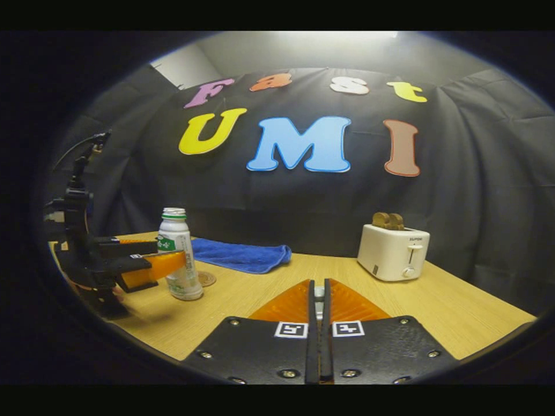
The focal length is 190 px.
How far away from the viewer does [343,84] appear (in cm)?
66.2

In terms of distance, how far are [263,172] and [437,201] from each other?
70.0cm

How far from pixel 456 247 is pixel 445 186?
0.27m

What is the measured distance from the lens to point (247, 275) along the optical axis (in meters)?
0.41

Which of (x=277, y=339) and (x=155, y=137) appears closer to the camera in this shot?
(x=277, y=339)

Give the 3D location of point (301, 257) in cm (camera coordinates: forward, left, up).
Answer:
(61.6, -8.0, -18.7)

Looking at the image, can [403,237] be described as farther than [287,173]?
No

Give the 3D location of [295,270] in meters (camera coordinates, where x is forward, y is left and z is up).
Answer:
(0.471, -0.044, -0.183)

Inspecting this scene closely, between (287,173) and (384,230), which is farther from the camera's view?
(287,173)

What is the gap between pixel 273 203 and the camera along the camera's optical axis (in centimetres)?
72.4

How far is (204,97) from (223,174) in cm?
62.8

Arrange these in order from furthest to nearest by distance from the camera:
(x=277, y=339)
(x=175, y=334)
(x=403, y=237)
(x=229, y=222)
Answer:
(x=229, y=222), (x=403, y=237), (x=175, y=334), (x=277, y=339)

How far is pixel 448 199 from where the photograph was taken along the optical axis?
0.49 m

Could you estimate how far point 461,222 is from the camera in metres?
0.44

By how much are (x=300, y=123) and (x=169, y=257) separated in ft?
2.34

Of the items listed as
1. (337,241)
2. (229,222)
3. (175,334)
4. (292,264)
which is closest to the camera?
(175,334)

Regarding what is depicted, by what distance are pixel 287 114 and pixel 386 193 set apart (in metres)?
0.54

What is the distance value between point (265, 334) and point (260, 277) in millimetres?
360

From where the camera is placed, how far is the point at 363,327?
59 millimetres

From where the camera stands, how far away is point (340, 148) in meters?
0.65

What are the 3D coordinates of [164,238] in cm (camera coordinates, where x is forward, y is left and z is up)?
(23.3, 16.3, -4.3)

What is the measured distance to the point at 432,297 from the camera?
244 millimetres

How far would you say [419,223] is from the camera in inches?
22.11
